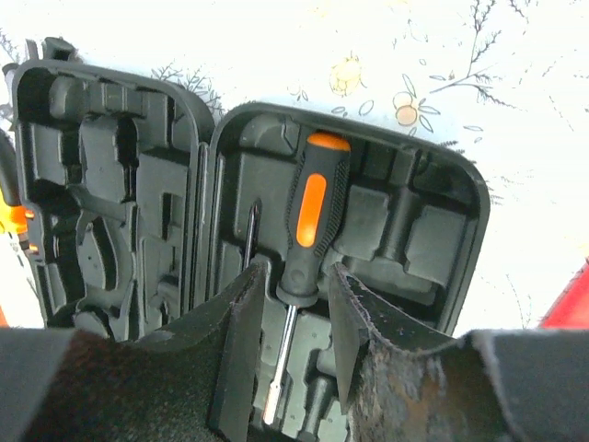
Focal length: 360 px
The way the black-and-orange screwdriver @ x=319, y=184 must go, vertically in the frame, to land at the floral cloth @ x=483, y=78 is up.
The vertical direction in the picture that takes the floral cloth @ x=483, y=78 to the tool case @ x=140, y=192 is down.
In this picture, the tool case @ x=140, y=192 is positioned, with respect to the floral cloth @ x=483, y=78, to the left.
To line up with the black-and-orange screwdriver @ x=319, y=184, the gripper should sidestep right.
